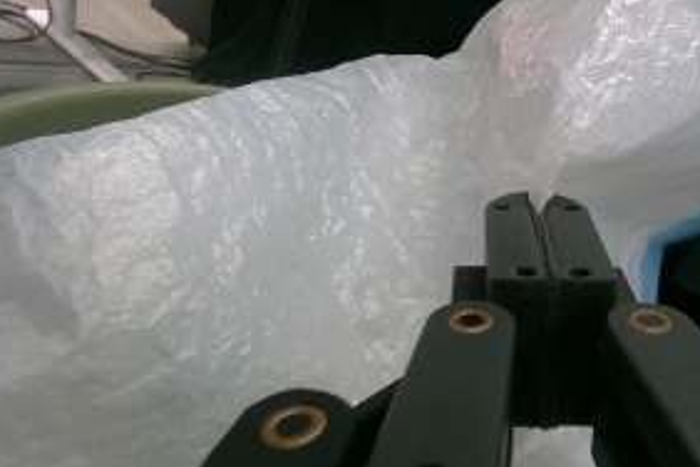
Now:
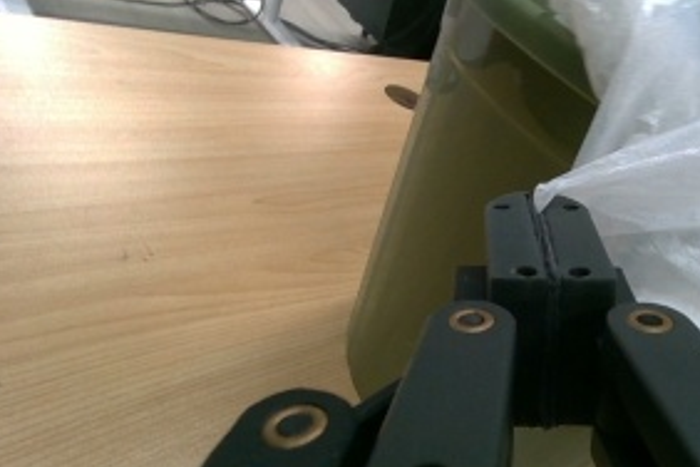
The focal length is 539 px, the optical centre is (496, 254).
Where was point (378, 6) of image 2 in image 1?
[199, 8]
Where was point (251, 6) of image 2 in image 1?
[38, 17]
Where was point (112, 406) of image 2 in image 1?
out of view
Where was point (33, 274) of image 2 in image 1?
out of view
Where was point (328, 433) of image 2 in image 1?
on the gripper
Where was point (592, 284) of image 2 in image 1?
on the gripper
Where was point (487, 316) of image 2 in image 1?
on the gripper
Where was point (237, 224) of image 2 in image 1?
out of view
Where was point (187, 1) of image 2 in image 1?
out of view
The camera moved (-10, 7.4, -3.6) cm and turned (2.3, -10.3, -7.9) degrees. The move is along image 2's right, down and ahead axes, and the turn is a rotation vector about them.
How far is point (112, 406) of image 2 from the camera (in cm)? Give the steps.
Same point in image 1: out of view, so can't triangulate
Depth by eye: about 20.9 cm
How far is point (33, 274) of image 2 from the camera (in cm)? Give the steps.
Same point in image 1: out of view, so can't triangulate
Depth by eye: about 23.3 cm
